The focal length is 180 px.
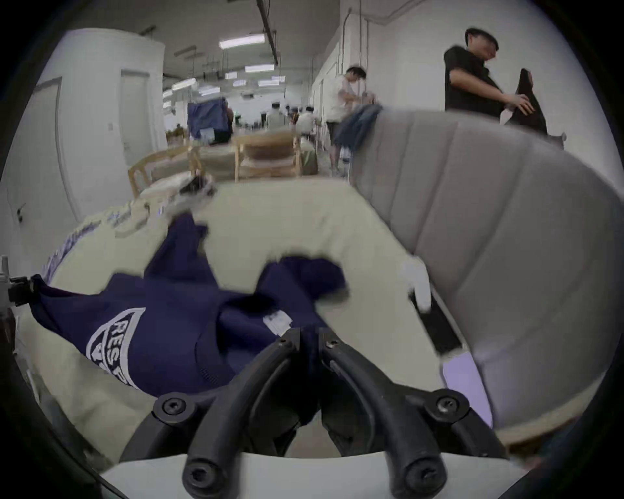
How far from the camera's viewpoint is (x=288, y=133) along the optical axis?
3.832 ft

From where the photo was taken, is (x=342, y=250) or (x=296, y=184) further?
(x=296, y=184)

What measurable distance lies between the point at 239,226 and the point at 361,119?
1.836 feet

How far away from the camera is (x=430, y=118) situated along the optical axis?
270mm

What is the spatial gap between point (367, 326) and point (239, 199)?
59.1 cm

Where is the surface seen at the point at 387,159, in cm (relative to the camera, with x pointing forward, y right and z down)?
(46.6, 22.0, -26.3)

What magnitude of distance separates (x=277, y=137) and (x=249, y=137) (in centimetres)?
20.8

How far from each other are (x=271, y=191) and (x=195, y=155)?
3.066 ft

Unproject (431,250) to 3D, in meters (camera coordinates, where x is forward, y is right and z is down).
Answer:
(0.341, 0.255, 0.001)

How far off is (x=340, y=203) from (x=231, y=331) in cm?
52.8

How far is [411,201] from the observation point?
39.2 centimetres

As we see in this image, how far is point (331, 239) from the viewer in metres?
0.46

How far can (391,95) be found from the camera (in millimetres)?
2051

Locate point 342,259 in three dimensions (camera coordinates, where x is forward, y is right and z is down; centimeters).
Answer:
(39.8, 6.5, 2.1)

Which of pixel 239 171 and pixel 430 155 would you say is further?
pixel 239 171

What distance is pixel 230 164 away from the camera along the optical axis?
65.33 inches

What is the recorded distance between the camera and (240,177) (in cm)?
142.5

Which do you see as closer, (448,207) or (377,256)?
(448,207)

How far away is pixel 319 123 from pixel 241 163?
351.0 cm

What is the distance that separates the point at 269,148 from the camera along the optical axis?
4.594 feet

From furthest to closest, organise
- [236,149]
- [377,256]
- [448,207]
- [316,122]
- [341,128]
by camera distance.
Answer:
[316,122] → [236,149] → [341,128] → [377,256] → [448,207]

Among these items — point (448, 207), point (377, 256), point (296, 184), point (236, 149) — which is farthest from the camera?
point (236, 149)

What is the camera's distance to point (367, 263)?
392mm
